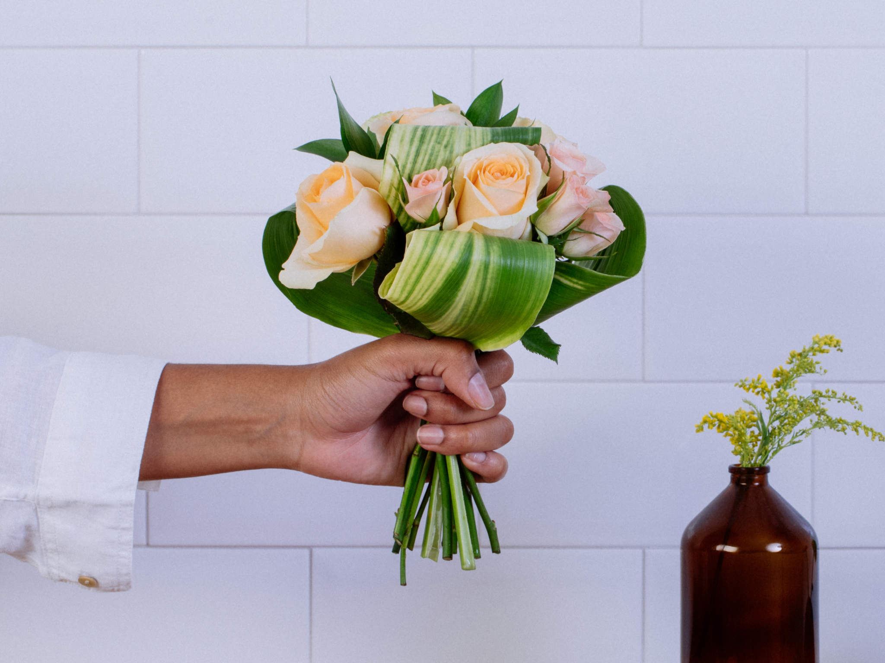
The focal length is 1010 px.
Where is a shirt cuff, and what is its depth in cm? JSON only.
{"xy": [95, 468], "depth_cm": 63.8}
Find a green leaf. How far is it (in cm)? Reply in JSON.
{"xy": [472, 285], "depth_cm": 53.7}
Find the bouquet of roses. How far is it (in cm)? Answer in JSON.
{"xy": [451, 256], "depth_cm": 53.1}
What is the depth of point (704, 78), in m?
0.803
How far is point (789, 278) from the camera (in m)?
0.807
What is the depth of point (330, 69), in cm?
79.9
